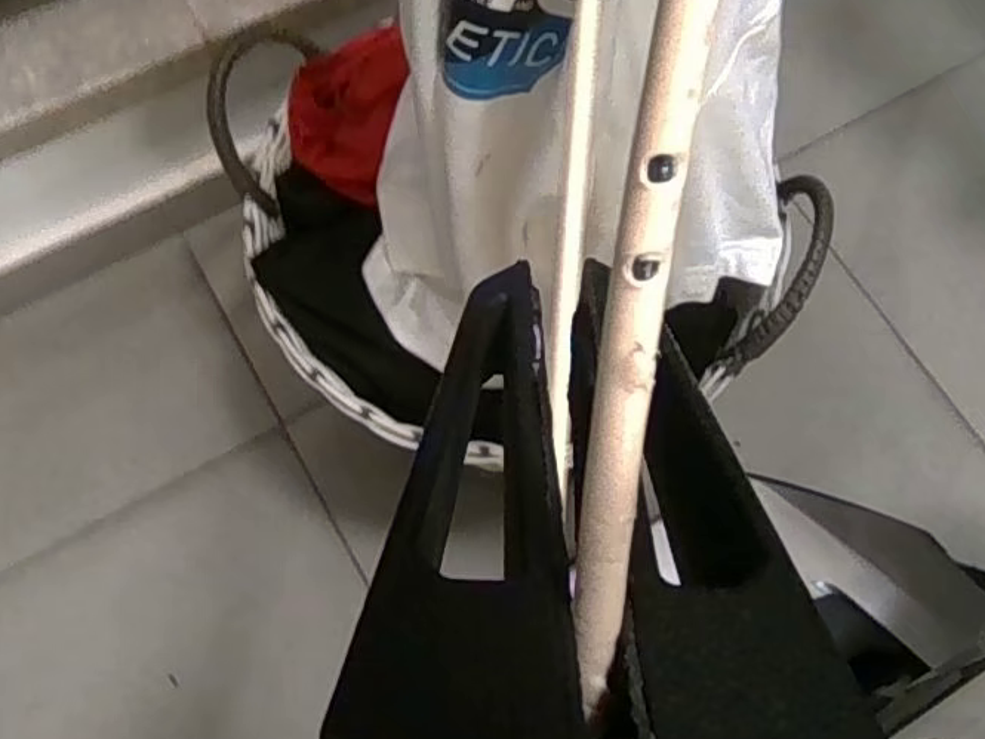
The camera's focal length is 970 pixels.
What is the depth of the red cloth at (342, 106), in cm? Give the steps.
Physical span ≈ 11.2 cm
Edges: (323, 182), (360, 36)
Span in the image = √((360 − 323)² + (182 − 36)²) = 151 px
Distance from the camera = focal length × physical span ÷ span in the image = 970 × 11.2 ÷ 151 = 71.9 cm
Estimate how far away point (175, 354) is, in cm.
96.5
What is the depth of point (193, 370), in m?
0.96
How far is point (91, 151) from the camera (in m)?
0.86
